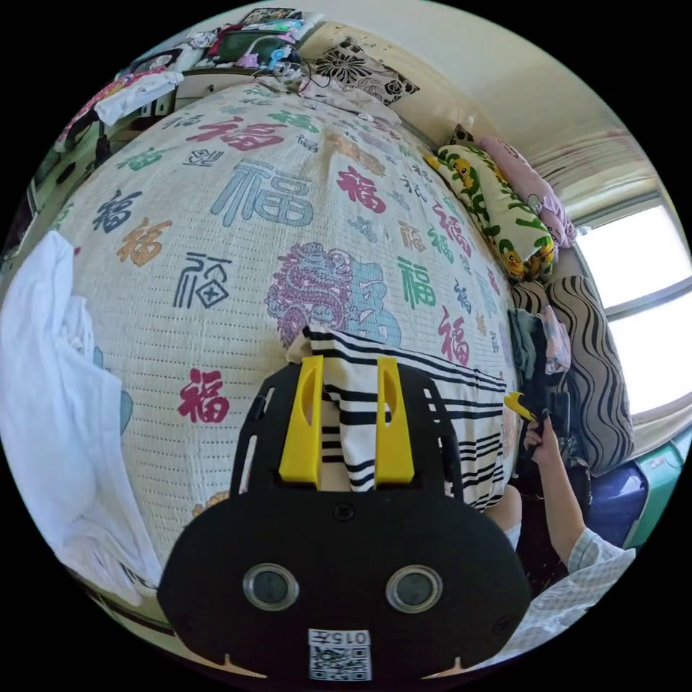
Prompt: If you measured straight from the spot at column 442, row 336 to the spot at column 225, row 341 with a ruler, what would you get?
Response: I'd say 41.6 centimetres.

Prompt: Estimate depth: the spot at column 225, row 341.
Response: I'd say 20.7 centimetres.

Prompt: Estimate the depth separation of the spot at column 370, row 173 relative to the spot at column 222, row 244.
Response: The gap is 23.1 centimetres.

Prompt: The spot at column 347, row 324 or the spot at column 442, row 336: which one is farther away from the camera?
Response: the spot at column 442, row 336

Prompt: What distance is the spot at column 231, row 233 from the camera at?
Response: The spot at column 231, row 233 sits about 22.8 centimetres away.

